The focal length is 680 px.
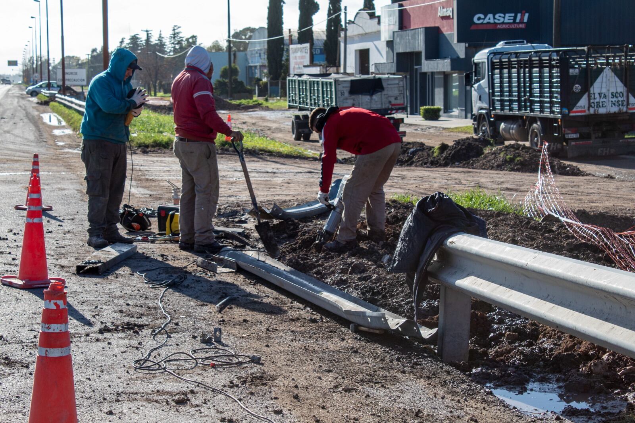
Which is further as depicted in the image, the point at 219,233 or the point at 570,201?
the point at 570,201

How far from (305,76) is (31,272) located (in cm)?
2438

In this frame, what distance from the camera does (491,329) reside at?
5031mm

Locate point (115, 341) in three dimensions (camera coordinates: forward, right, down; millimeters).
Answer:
(4586, -1361, 879)

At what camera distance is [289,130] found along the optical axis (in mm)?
33250

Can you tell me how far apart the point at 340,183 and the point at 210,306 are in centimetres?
319

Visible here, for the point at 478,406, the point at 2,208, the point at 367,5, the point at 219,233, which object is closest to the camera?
the point at 478,406

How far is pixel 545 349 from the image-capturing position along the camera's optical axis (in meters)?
4.61

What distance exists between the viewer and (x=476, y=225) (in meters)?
4.64

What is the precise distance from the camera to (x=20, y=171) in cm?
1467

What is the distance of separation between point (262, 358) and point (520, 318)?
2.04 m

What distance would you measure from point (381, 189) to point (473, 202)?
2.59 m

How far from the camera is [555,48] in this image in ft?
71.0

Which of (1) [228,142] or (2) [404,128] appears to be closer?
(1) [228,142]

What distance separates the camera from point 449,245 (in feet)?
14.3

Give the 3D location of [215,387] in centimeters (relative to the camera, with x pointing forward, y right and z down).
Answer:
(389, -58, 101)

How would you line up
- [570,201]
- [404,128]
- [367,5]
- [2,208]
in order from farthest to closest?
[367,5] > [404,128] > [570,201] > [2,208]

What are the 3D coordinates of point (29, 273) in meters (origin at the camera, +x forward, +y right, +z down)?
(5.86, -2.48, 0.54)

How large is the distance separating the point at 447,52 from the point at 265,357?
121 feet

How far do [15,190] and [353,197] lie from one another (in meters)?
7.25

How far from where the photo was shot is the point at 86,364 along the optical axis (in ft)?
13.6

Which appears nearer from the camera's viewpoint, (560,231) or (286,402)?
(286,402)

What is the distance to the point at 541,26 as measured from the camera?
121 feet
